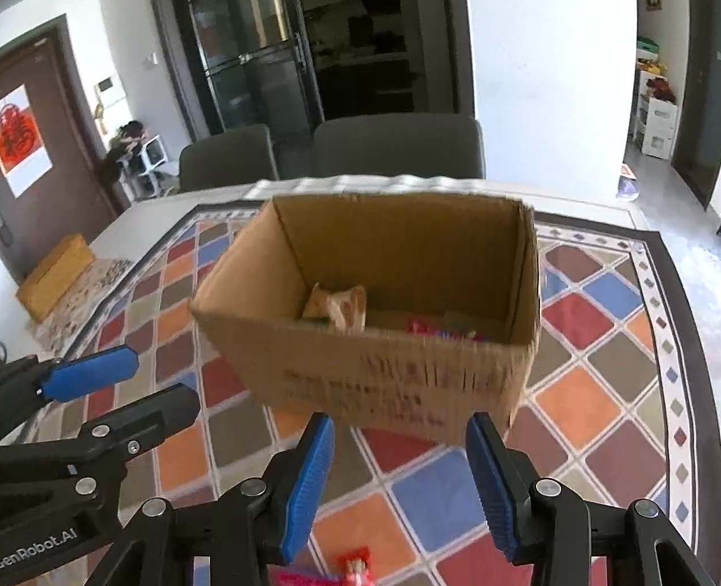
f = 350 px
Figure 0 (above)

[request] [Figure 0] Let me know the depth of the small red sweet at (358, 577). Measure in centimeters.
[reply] Around 18.7 centimetres
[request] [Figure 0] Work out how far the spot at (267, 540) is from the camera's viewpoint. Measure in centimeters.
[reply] Around 5.8 centimetres
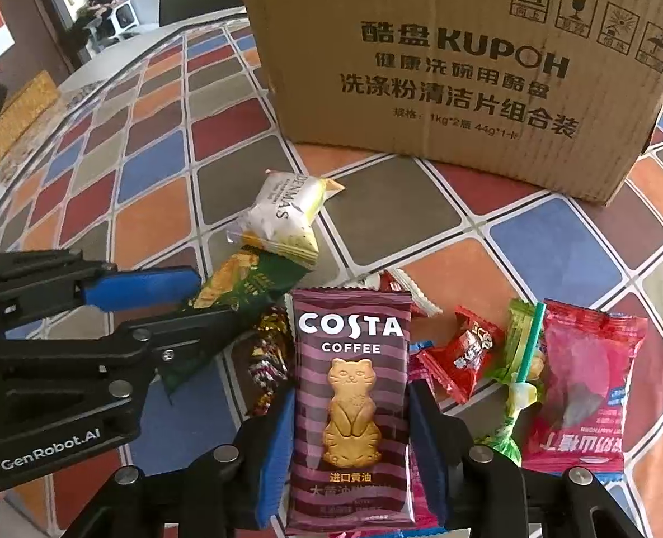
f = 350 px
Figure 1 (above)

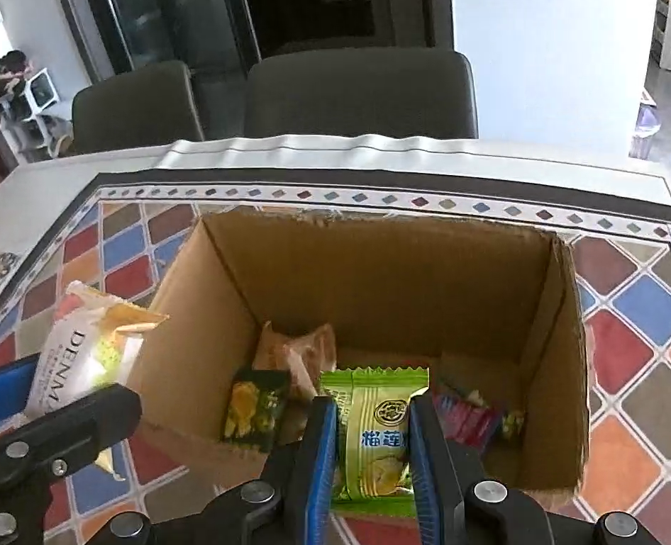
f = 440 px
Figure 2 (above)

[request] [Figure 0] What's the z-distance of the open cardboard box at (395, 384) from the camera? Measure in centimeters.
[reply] Around 20.7 centimetres
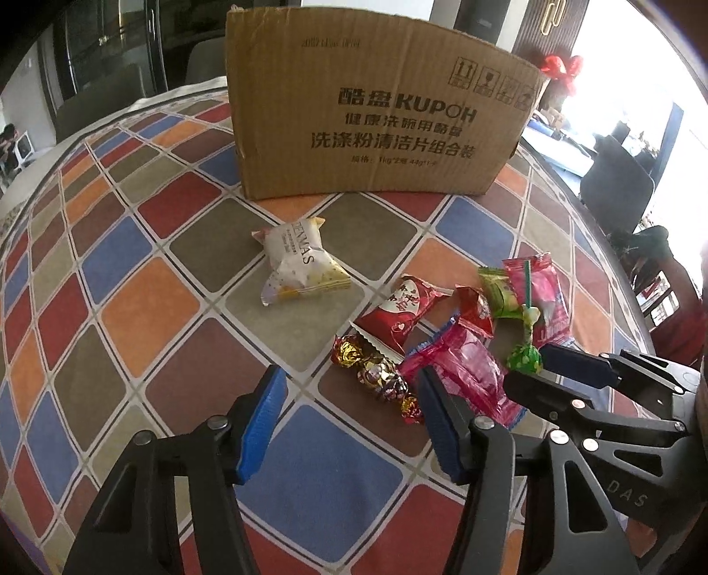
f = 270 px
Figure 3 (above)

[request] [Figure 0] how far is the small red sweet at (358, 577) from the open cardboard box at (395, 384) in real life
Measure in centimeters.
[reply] Around 14.8 centimetres
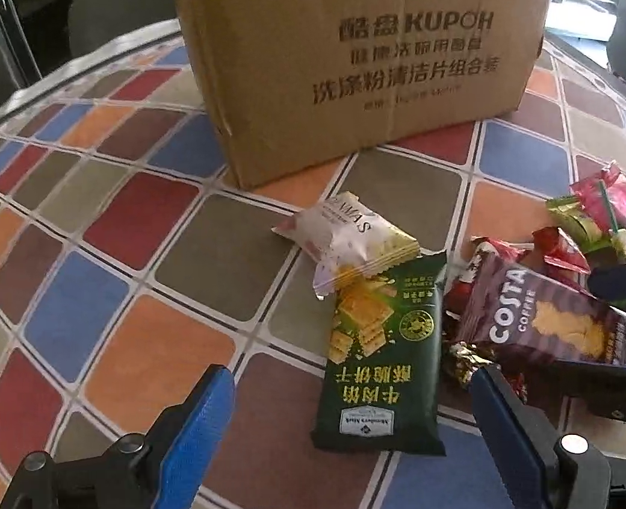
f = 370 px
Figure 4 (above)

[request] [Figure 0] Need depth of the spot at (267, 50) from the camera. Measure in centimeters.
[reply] Around 136.3 centimetres
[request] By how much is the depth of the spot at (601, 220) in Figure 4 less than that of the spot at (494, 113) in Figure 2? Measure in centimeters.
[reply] 109.3 centimetres
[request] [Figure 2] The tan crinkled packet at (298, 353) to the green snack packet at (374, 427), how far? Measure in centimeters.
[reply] Around 21.3 centimetres
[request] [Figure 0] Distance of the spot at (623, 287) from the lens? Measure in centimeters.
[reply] Around 34.6 centimetres
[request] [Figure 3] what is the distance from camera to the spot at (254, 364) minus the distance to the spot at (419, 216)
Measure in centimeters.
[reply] Around -7.2 centimetres
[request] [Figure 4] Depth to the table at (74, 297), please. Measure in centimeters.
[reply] Around 19.1 centimetres
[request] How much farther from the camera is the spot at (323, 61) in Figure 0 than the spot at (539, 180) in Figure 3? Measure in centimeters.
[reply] 269.7 centimetres
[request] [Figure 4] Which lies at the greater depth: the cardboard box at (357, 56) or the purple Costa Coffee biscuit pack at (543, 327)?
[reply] The cardboard box
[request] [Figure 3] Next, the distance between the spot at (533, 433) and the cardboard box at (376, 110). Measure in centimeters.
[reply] Around 23.5 centimetres
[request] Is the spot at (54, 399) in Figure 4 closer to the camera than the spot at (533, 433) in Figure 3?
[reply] Nope
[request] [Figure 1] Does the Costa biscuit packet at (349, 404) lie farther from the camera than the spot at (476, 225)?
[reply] Nope
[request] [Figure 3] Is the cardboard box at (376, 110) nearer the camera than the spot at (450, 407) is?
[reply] Nope
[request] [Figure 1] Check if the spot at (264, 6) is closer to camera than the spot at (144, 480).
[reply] Nope
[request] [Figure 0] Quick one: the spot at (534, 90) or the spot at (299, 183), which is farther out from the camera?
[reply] The spot at (534, 90)
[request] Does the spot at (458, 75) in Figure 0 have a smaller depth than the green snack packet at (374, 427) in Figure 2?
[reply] Nope
